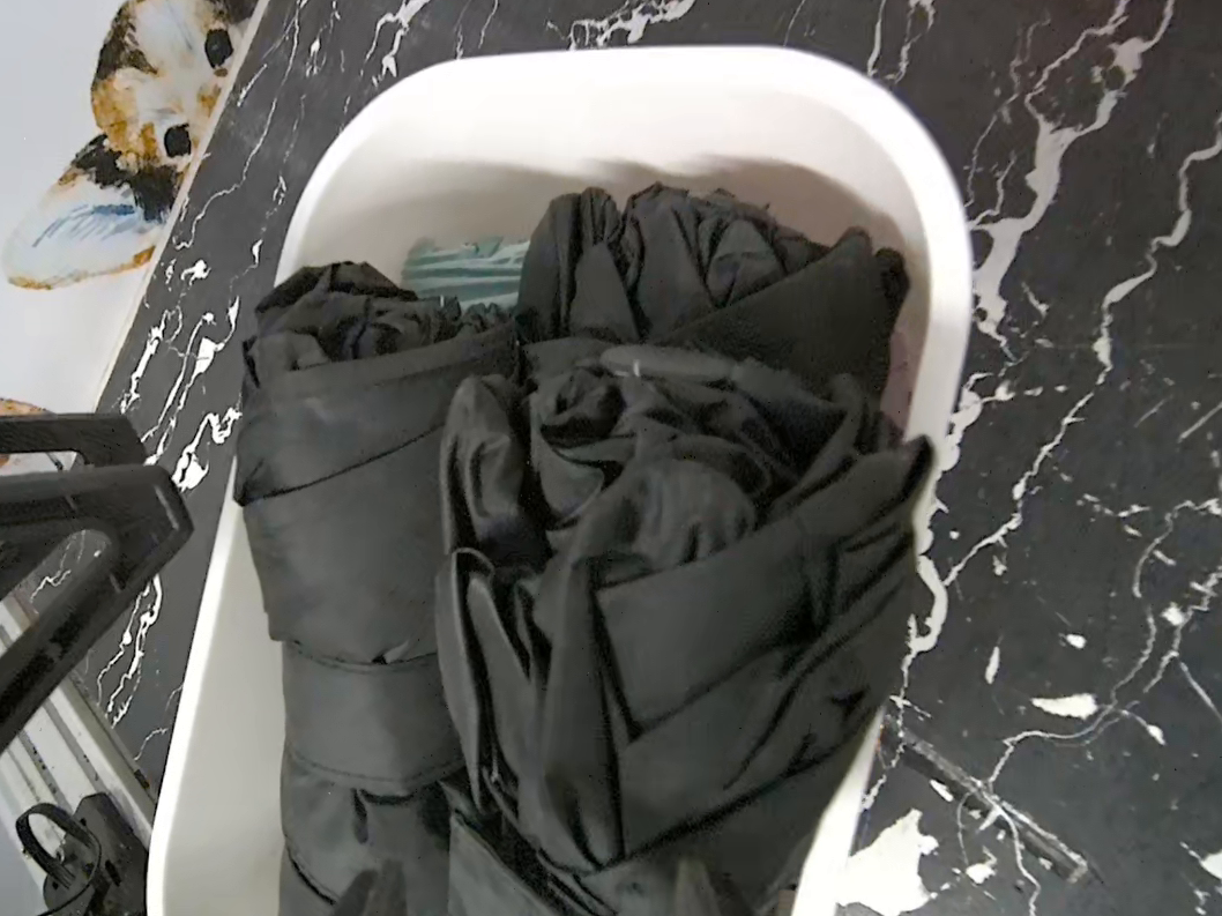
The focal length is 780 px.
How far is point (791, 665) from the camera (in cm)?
12.2
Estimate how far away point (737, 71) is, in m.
0.153
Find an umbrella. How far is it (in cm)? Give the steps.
Pixel: (679, 501)
Edges: (455, 724), (842, 772)
Span in pixels = sqrt((842 - 455)^2 + (772 - 724)^2) = 390 px
True span: about 6.5 cm
Depth = focal length * true span / span in pixels = 780 * 6.5 / 390 = 13.0 cm
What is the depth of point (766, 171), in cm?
17.0
